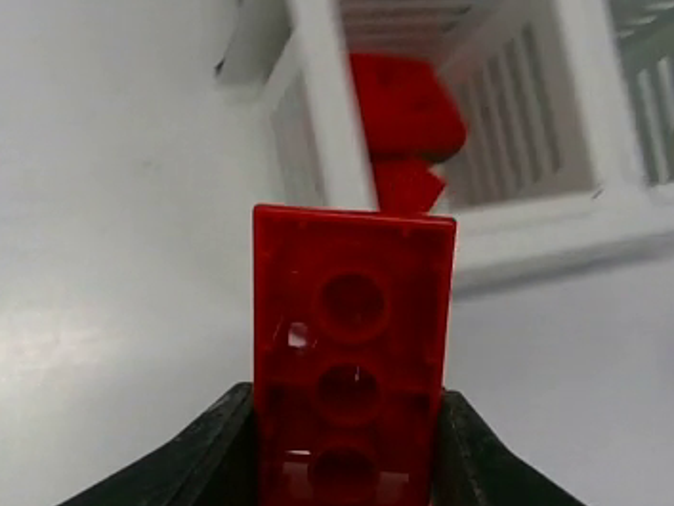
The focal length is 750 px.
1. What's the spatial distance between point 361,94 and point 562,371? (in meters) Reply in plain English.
It comes to 0.176 m.
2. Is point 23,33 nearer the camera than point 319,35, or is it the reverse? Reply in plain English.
Going with point 319,35.
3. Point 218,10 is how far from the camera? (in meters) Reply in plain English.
0.341 m.
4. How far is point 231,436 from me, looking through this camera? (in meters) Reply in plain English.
Roughly 0.115 m.
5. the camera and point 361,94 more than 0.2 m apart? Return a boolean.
true
